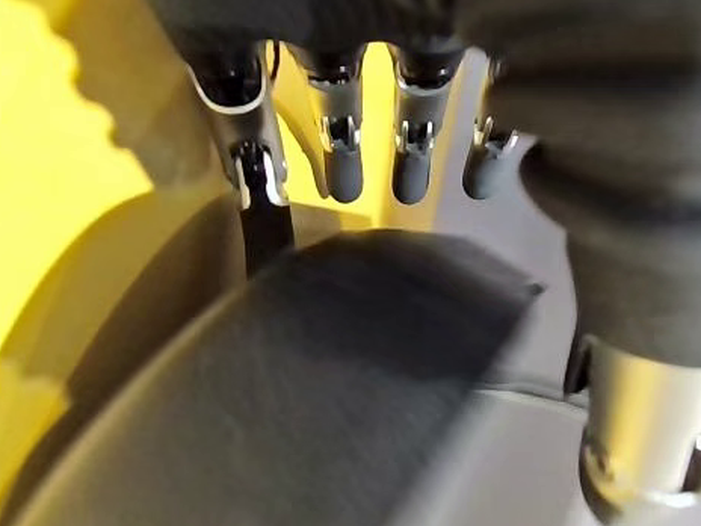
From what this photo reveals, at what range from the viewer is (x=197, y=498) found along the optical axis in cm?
6.8

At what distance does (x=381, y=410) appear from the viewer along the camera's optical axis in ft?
0.259

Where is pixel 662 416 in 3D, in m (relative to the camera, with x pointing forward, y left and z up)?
(0.059, -0.045, -0.022)

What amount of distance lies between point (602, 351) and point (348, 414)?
43 mm

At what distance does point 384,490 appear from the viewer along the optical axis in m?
0.071

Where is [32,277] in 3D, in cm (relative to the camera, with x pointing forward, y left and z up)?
(10.3, 6.6, -0.3)

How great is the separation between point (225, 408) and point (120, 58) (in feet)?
0.252

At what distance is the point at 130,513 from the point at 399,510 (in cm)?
4.0

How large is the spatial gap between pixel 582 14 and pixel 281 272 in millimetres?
72

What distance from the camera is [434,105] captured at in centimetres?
13.0

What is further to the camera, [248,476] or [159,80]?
[159,80]

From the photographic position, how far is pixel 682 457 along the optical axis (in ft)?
0.211

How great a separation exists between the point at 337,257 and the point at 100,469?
57mm

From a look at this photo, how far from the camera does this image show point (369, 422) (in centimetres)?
7.8

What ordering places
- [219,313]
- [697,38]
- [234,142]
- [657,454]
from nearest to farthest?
[697,38] < [657,454] < [219,313] < [234,142]

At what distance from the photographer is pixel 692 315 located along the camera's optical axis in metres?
0.049

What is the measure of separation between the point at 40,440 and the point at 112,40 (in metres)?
0.084

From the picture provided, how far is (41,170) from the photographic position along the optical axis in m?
0.099

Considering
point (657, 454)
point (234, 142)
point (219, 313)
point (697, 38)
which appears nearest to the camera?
point (697, 38)

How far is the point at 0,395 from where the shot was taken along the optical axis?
10.3cm

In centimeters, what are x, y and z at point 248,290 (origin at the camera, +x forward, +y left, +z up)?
(9.5, 2.0, -0.6)

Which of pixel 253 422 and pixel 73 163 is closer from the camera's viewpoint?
pixel 253 422

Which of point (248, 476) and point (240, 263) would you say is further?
point (240, 263)
